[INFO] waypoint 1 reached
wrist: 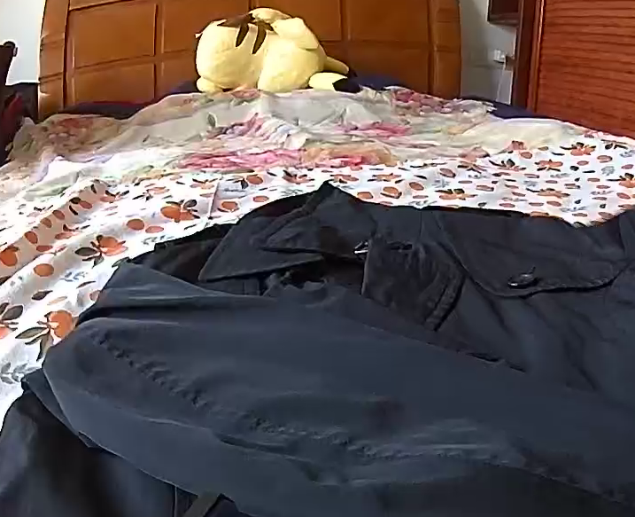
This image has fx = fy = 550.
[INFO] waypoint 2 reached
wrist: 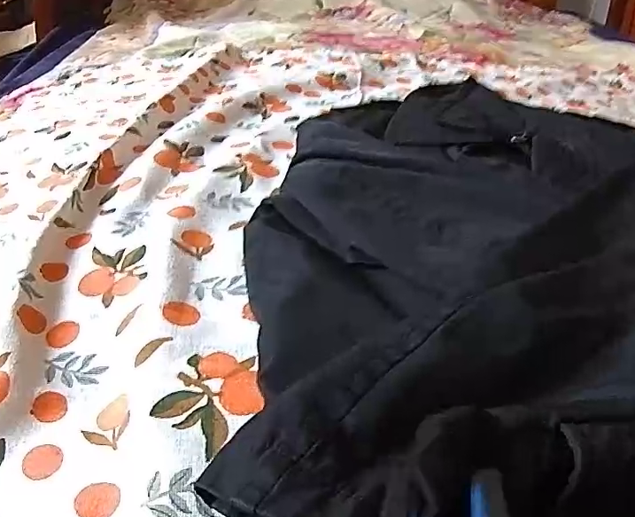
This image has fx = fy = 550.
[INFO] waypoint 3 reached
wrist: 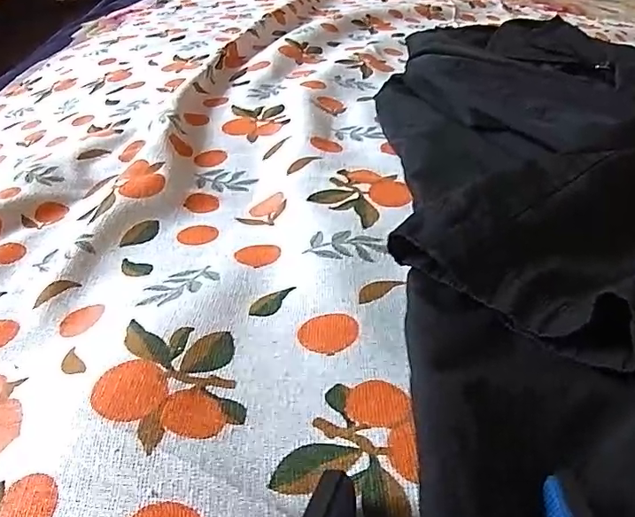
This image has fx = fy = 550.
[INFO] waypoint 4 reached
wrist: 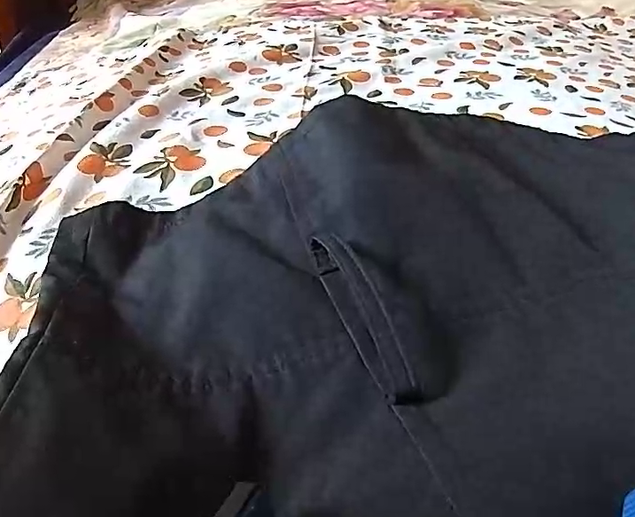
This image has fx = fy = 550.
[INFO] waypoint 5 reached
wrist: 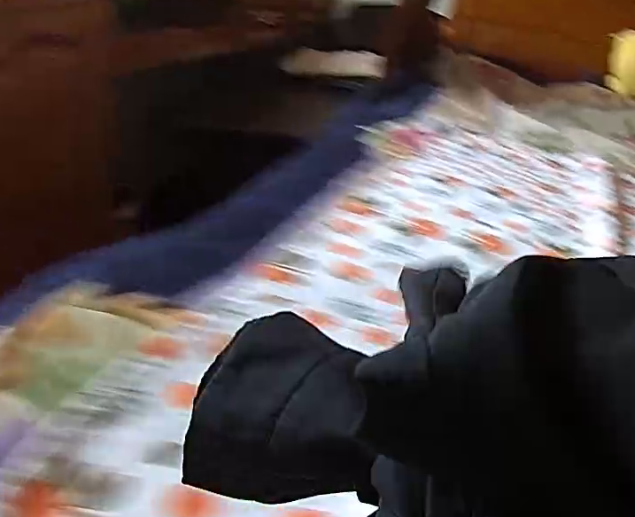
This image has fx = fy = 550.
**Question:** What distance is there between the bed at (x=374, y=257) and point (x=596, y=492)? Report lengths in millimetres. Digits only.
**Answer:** 371

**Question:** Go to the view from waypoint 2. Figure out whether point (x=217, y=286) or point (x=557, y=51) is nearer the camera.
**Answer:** point (x=217, y=286)

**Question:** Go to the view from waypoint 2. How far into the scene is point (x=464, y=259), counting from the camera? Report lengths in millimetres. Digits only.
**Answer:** 289

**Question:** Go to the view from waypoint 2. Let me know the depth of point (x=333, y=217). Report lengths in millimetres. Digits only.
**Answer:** 323

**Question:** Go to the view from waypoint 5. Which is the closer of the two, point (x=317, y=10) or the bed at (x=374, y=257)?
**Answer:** bed at (x=374, y=257)

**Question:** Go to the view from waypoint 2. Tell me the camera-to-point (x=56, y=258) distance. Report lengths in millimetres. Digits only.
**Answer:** 330

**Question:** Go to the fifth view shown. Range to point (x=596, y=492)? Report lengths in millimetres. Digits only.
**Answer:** 81

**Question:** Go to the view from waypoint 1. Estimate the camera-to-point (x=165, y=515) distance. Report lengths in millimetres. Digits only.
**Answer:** 191

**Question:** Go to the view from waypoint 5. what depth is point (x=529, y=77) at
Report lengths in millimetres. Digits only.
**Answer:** 1590

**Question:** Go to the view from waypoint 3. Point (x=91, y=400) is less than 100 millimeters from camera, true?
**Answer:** nope

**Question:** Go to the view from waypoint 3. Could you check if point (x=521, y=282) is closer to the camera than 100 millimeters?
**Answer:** nope

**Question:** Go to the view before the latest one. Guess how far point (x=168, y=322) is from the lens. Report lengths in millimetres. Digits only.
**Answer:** 211

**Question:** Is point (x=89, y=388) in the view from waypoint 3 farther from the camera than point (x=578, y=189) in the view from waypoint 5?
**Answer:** nope

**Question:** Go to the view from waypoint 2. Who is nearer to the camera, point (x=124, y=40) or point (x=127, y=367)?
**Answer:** point (x=127, y=367)

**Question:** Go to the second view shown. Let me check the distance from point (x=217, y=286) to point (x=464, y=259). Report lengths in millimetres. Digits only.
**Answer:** 135

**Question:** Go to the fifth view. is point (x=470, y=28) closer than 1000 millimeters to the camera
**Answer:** nope

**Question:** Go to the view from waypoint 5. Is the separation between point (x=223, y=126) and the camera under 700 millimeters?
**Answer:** nope

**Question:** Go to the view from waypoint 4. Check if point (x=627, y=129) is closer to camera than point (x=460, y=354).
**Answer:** nope

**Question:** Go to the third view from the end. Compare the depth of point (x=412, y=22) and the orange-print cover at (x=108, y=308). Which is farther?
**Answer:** point (x=412, y=22)

